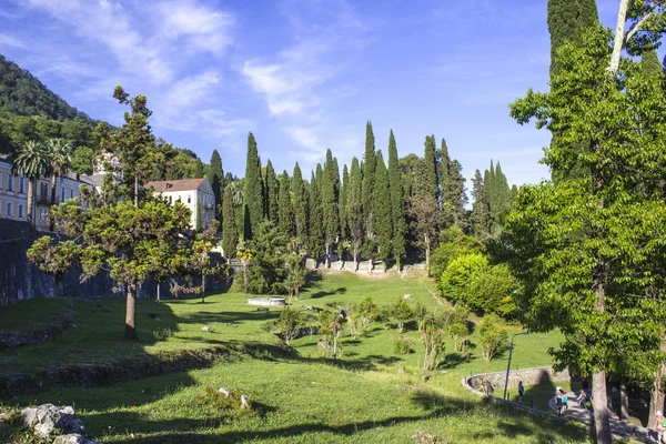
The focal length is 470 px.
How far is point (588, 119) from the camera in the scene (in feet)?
37.8

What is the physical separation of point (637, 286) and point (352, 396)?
9.88m

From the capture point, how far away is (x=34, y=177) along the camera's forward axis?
45.6 meters

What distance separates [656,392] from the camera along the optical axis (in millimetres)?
20234

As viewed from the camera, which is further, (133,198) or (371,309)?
(371,309)

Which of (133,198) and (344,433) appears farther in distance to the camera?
(133,198)

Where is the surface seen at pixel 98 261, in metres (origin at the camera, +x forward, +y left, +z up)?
(20.12, 9.95, -1.67)

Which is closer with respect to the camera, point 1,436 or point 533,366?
point 1,436

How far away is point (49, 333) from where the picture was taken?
19641 millimetres

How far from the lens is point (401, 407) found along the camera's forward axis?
55.7ft

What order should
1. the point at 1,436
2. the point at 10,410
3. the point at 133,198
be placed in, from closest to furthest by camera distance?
the point at 1,436, the point at 10,410, the point at 133,198

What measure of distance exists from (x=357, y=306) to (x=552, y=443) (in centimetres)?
3133

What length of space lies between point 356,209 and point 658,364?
204 feet

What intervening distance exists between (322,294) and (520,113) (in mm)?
49477

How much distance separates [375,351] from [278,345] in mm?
11697

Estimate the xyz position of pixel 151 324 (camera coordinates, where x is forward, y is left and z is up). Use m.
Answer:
(27.47, 10.50, -5.94)

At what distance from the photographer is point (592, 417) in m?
22.4

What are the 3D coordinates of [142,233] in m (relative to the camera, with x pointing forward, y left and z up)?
(20.92, 8.39, -0.51)

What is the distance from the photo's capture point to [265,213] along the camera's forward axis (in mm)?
76000

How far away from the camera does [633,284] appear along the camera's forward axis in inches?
472

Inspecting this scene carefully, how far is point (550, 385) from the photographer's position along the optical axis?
32.3 meters

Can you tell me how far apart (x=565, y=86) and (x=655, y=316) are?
614 centimetres

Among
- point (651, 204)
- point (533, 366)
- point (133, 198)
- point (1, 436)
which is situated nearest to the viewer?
point (1, 436)
